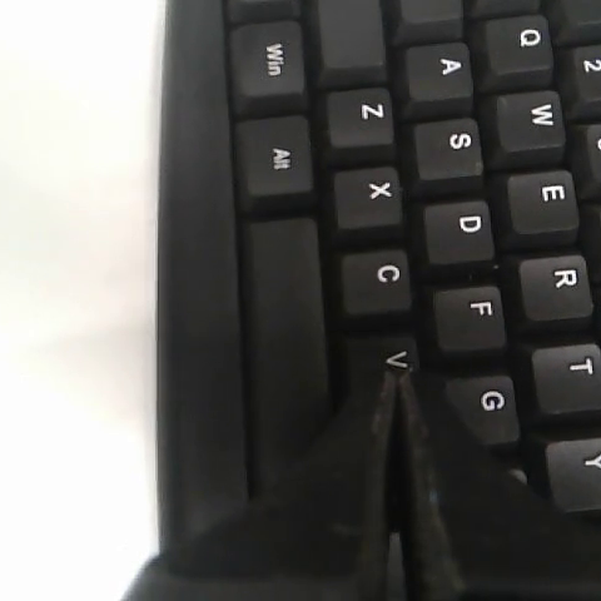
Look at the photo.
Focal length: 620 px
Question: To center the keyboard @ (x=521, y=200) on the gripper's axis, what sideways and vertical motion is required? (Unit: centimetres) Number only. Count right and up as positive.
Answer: (2.8, 4.2)

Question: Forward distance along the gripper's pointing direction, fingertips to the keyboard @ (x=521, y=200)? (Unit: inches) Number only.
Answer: 1.2

